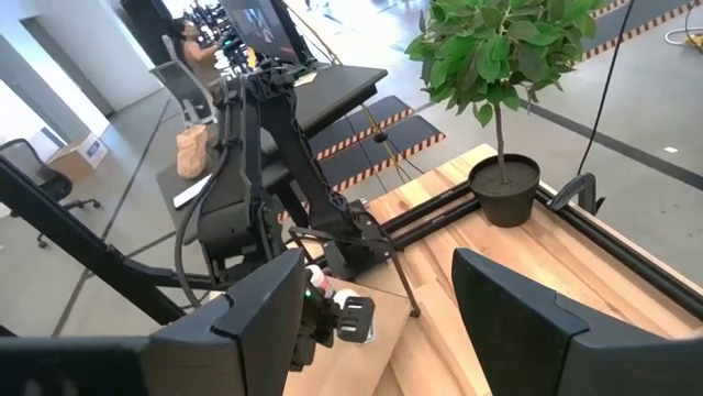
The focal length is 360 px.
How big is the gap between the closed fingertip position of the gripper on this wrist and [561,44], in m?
0.45

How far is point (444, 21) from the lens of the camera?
44.4cm

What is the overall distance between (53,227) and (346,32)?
15.488 ft

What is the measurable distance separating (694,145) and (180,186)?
233.7 cm

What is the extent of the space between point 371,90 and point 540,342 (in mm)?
1105

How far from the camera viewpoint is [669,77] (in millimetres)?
2180

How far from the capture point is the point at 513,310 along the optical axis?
7.5 centimetres

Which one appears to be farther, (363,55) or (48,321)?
(363,55)

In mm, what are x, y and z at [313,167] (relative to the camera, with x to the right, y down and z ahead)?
(-59, -53, 586)

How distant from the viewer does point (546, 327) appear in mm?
65

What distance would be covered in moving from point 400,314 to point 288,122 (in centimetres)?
34.7

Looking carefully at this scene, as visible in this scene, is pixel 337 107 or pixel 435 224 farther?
pixel 337 107

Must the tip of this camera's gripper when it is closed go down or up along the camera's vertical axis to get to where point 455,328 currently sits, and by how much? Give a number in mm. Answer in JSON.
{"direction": "down", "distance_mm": 185}

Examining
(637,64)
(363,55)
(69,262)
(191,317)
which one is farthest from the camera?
(363,55)

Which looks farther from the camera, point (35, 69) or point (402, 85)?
point (35, 69)

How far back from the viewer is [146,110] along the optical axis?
5572 millimetres

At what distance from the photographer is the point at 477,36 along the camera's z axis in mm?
406

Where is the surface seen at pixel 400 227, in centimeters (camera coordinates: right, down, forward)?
(11.0, 5.8, 76.7)

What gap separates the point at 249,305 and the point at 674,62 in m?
3.18

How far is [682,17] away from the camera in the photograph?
103.07 inches

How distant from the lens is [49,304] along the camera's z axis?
107.50 inches

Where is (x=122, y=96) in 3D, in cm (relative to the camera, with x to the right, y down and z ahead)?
(-350.9, -160.5, 547.2)

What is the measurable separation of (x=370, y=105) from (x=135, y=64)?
13.733 ft

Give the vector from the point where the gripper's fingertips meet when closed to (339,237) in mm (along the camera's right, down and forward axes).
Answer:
(-28, 49, 543)

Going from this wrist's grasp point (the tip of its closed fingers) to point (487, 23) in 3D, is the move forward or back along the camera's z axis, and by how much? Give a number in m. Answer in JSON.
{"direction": "forward", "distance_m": 0.294}

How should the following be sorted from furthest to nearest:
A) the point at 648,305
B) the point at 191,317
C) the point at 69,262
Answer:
the point at 69,262, the point at 648,305, the point at 191,317

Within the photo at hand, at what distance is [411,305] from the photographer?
0.58 metres
